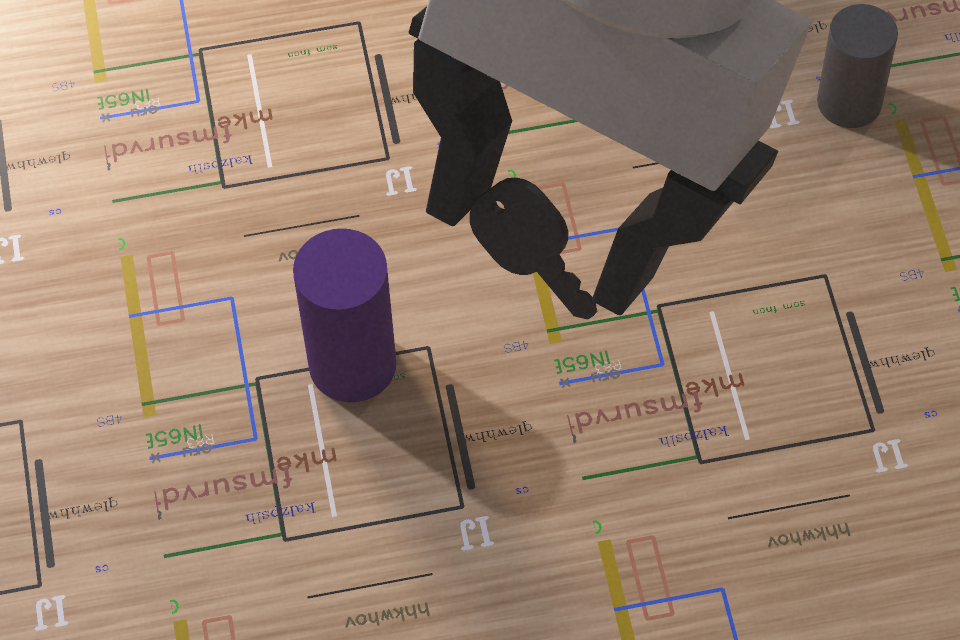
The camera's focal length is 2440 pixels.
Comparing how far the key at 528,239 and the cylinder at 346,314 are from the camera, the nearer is the key.
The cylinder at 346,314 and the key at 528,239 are 29.2 cm apart.
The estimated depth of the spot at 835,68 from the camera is 105.3 cm.
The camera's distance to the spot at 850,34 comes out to 104.4 cm.
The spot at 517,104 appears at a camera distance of 109.3 cm.
